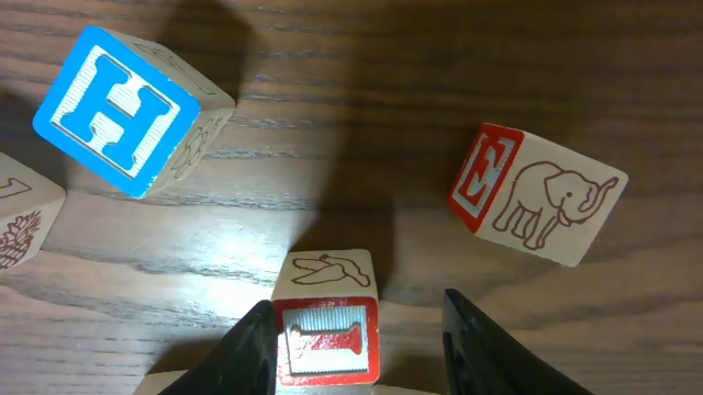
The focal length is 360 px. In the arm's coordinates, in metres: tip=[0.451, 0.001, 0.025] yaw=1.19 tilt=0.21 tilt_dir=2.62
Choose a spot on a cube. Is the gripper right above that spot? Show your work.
Cube: pixel (325, 294)
Going straight down, the gripper lands at: (346, 322)
Offset right in the image ≈ -0.005 m
Offset up in the image ≈ 0.008 m
Image right, in the arm's axes = (cos(yaw), sin(yaw)) = (cos(1.19), sin(1.19)) = (0.372, 0.928)
Image up, in the arm's axes = (-sin(yaw), cos(yaw)) = (-0.928, 0.372)
Move = offset right * image right + offset up * image up = -0.005 * (0.372, 0.928) + 0.008 * (-0.928, 0.372) = (-0.009, -0.002) m
Goal = tip + move = (0.451, 0.001) + (-0.009, -0.002) = (0.442, -0.001) m
Length of the move = sqrt((-0.009)^2 + (-0.002)^2) = 0.009 m
Lined up (within 0.02 m)? 0.009 < 0.02, so yes
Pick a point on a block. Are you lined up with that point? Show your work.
Block: pixel (133, 114)
Going straight down, the gripper lands at: (346, 322)
Offset right in the image ≈ -0.050 m
Offset up in the image ≈ 0.055 m
Image right, in the arm's axes = (cos(yaw), sin(yaw)) = (cos(1.19), sin(1.19)) = (0.372, 0.928)
Image up, in the arm's axes = (-sin(yaw), cos(yaw)) = (-0.928, 0.372)
Move = offset right * image right + offset up * image up = -0.050 * (0.372, 0.928) + 0.055 * (-0.928, 0.372) = (-0.070, -0.026) m
Goal = tip + move = (0.451, 0.001) + (-0.070, -0.026) = (0.381, -0.025) m
Length of the move = sqrt((-0.070)^2 + (-0.026)^2) = 0.075 m
Lined up (within 0.02 m)? 0.075 >= 0.02, so no
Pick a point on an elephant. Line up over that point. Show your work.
Elephant: pixel (555, 195)
Going straight down, the gripper lands at: (346, 322)
Offset right in the image ≈ 0.053 m
Offset up in the image ≈ 0.035 m
Image right, in the arm's axes = (cos(yaw), sin(yaw)) = (cos(1.19), sin(1.19)) = (0.372, 0.928)
Image up, in the arm's axes = (-sin(yaw), cos(yaw)) = (-0.928, 0.372)
Move = offset right * image right + offset up * image up = 0.053 * (0.372, 0.928) + 0.035 * (-0.928, 0.372) = (-0.013, 0.062) m
Goal = tip + move = (0.451, 0.001) + (-0.013, 0.062) = (0.438, 0.063) m
Length of the move = sqrt((-0.013)^2 + 0.062^2) = 0.063 m
Lined up to begin with (within 0.02 m)? 0.063 >= 0.02, so no
